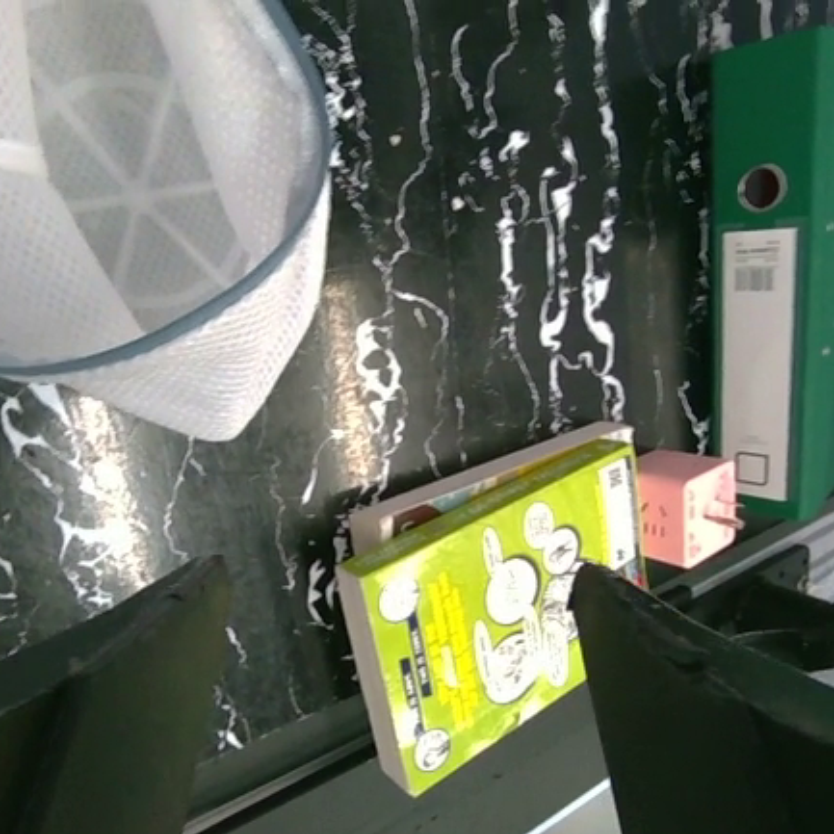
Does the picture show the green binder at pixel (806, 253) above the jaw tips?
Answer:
Yes
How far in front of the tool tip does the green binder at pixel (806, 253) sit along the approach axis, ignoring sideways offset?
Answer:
33.6 centimeters
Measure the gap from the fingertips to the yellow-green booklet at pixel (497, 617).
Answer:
26.7 centimeters
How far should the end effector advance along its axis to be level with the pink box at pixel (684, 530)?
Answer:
19.7 centimeters
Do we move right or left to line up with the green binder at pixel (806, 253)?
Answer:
Right
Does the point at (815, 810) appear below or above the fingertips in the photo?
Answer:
Below
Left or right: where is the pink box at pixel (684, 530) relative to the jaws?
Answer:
Right
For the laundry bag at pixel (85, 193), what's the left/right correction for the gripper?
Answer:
Left by 13.0 centimeters
